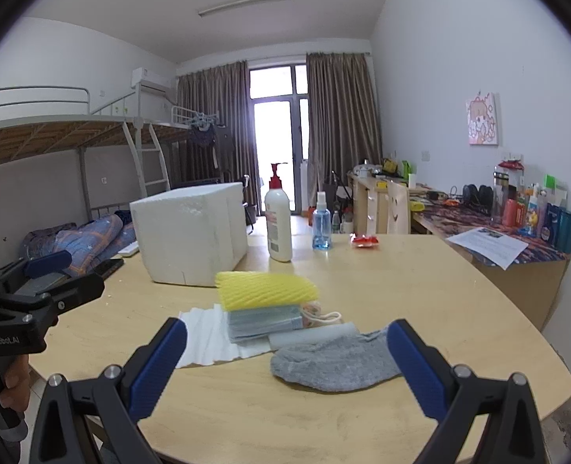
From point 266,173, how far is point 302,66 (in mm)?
1984

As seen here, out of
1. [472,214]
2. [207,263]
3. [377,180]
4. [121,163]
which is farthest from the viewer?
[121,163]

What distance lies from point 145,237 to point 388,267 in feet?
1.519

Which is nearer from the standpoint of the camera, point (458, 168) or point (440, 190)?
point (458, 168)

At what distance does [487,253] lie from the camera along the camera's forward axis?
0.455 metres

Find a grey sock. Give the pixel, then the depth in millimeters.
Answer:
(333,362), 221 millimeters

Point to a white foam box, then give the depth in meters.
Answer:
(190, 233), 0.371 meters

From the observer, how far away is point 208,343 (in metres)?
0.259

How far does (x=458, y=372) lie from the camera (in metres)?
0.057

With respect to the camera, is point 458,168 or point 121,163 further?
point 121,163

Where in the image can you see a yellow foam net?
(267,292)

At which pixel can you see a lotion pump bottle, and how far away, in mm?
[278,223], 463 mm

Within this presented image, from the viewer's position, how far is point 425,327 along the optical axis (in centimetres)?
25.9

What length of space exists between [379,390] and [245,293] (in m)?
0.173

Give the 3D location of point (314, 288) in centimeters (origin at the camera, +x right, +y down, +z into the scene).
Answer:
(3.5, 6.8, 28.3)

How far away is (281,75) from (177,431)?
14.186 feet

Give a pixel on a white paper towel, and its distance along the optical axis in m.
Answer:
[208, 339], 0.267 m

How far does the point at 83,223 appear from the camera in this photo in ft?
6.503

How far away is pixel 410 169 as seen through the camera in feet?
7.168

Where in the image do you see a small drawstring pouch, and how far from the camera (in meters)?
(309, 316), 0.282 meters

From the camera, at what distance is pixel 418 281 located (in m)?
0.372

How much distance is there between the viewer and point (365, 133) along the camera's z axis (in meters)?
3.328

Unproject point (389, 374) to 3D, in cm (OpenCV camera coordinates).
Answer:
(10.4, 13.9, 19.2)
